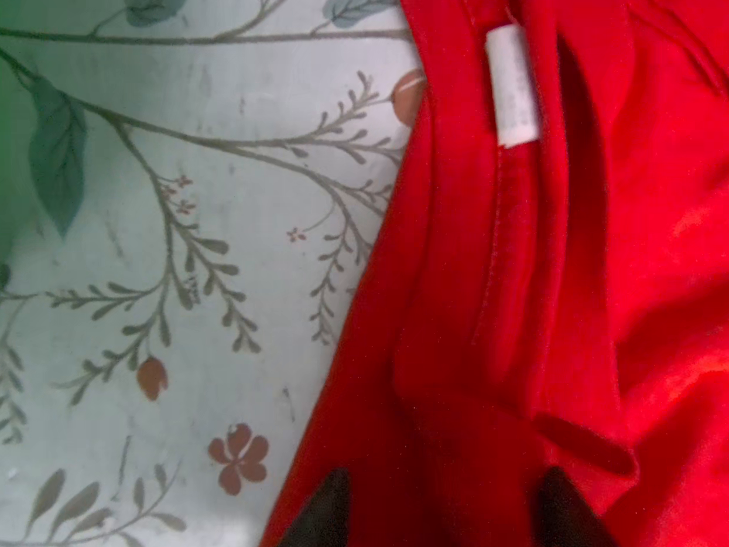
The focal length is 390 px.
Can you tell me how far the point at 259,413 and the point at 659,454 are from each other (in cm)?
10.9

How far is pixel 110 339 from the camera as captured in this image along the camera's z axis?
123mm

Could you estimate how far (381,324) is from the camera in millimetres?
110

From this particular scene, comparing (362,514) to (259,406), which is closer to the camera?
(362,514)

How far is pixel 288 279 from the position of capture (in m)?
0.116

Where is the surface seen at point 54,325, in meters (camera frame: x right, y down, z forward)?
(-0.081, 0.013, 0.125)

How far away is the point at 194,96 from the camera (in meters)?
0.119

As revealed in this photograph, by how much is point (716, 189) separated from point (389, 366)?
0.328ft

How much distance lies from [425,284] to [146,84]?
92 millimetres

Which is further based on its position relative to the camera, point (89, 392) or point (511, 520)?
point (89, 392)

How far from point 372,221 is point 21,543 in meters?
0.122

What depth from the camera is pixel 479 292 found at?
10.3cm

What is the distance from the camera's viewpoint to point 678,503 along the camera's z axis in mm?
90

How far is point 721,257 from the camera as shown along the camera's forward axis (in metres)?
0.091

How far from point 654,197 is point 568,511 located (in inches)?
3.05

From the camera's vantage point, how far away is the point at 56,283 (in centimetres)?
12.5

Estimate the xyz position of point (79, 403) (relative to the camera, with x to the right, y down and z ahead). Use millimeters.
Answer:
(-74, 32, 124)

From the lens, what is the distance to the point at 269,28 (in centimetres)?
11.6

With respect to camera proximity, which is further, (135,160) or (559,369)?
(135,160)

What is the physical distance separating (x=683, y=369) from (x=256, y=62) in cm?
14.1

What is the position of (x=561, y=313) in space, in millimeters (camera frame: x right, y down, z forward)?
(53, 10, 98)
